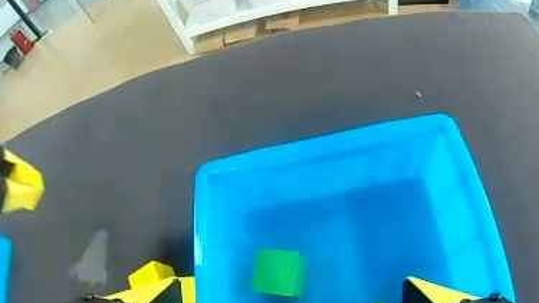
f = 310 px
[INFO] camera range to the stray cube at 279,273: 19 centimetres
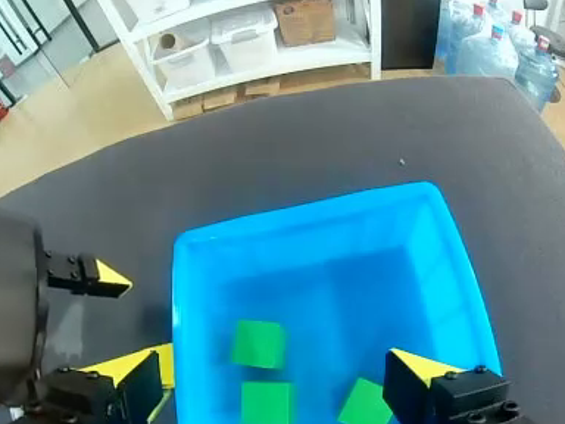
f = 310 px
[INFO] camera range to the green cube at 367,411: 16 centimetres
